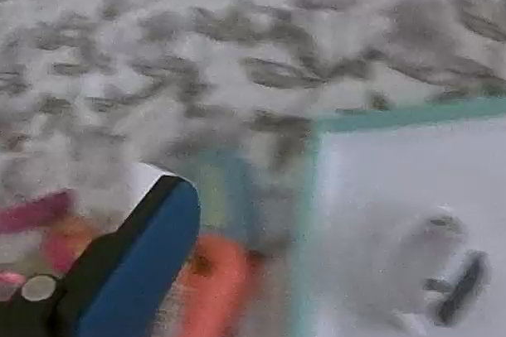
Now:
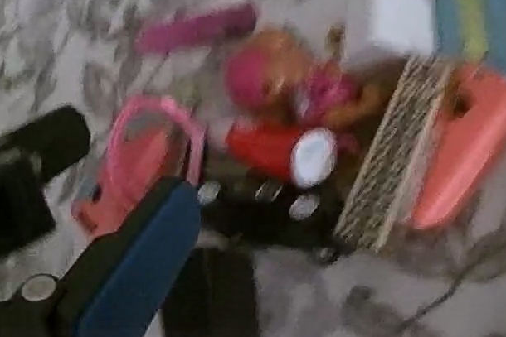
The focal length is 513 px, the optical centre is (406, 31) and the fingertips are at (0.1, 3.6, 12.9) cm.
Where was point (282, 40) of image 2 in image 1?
[87, 222]
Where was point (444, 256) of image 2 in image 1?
out of view
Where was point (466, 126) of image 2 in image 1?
[209, 282]
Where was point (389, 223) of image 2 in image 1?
out of view
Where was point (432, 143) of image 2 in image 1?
[186, 297]
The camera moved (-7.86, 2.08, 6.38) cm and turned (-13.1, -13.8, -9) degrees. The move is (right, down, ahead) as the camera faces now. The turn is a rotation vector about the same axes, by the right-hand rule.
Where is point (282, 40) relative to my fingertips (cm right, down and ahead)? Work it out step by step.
Match in image 1: (87, 222)
Lens distortion: too large to triangulate
Estimated depth ≈ 22.7 cm
Right of the camera = (x - centre x) * depth / focal length = (282 - 406) * 22.7 / 513 = -5.5 cm
Down from the camera = (y - centre y) * depth / focal length = (40 - 31) * 22.7 / 513 = 0.4 cm
From the fingertips = (right, down, depth) - fingertips = (-5.5, 0.4, 22.7) - (0.1, 3.6, 12.9) = (-5.6, -3.2, 9.8) cm
Between the fingers? no
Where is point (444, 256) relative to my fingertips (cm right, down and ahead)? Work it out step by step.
Match in image 1: out of view, so can't triangulate
Estimated depth ≈ 19.1 cm
Right of the camera ≈ 1.5 cm
Down from the camera ≈ 9.0 cm
From the fingertips = (right, down, depth) - fingertips = (1.5, 9.0, 19.1) - (0.1, 3.6, 12.9) = (1.4, 5.4, 6.2) cm
Between the fingers? no
